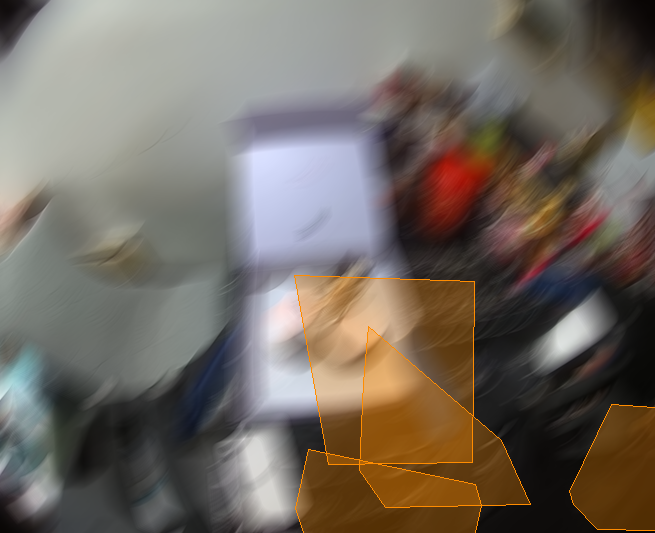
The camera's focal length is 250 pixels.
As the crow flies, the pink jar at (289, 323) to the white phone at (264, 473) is 21 centimeters.
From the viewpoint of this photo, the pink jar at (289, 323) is 29 centimeters away.
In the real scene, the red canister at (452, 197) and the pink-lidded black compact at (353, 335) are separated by 31 centimeters, point to point.
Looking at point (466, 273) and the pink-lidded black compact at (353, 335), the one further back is point (466, 273).
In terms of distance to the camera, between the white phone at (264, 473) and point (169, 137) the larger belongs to point (169, 137).
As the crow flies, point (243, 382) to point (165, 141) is 54 centimeters.
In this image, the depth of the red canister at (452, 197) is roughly 40 centimeters.
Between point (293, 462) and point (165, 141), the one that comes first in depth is point (293, 462).
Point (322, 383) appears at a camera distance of 32 centimeters.
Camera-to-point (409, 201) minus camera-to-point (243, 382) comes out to 19 centimeters.
